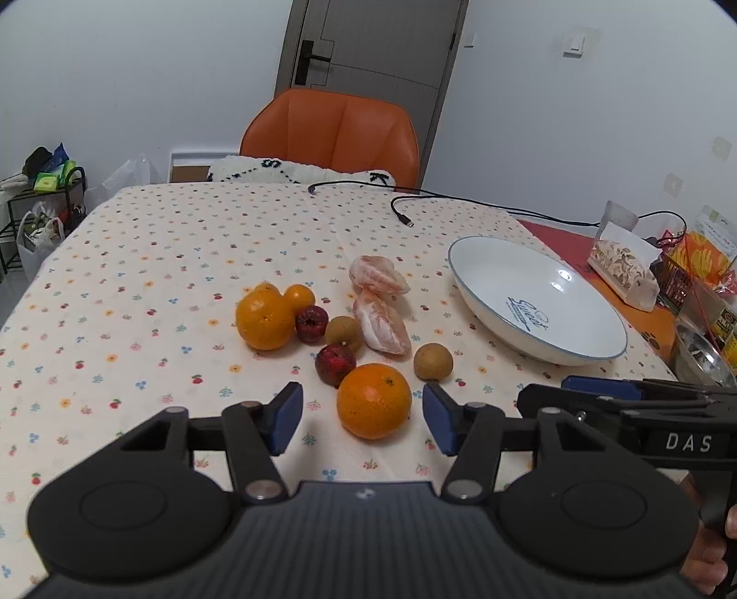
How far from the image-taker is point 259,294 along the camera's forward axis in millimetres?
214

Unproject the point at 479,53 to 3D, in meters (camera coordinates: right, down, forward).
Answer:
(0.561, -1.250, 1.268)

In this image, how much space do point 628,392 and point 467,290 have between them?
0.149 meters

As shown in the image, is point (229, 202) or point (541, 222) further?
point (541, 222)

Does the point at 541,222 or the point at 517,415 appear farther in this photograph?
the point at 541,222

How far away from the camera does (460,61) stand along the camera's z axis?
1.413 metres

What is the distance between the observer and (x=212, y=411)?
17.5cm

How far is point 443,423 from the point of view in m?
0.111

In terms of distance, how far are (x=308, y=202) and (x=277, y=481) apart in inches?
17.64

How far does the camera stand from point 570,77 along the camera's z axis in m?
0.843

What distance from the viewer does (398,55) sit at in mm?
1396

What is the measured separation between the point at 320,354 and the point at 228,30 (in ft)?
5.556

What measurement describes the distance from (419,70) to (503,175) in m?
0.783

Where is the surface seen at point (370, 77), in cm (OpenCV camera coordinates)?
(2.4, -115.8, 143.9)

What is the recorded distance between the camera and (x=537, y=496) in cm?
5.2

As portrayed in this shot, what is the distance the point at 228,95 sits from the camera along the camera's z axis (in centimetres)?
130.6

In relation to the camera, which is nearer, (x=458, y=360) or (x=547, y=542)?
(x=547, y=542)

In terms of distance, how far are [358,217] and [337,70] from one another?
1.394 metres

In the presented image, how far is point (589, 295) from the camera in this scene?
34.1cm

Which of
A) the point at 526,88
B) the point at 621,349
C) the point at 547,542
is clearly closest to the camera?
the point at 547,542

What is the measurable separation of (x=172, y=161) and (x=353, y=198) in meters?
1.390

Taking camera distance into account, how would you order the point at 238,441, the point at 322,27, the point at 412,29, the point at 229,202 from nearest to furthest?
1. the point at 238,441
2. the point at 229,202
3. the point at 322,27
4. the point at 412,29

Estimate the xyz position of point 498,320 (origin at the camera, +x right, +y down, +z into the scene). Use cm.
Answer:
(10.2, 1.0, 24.8)
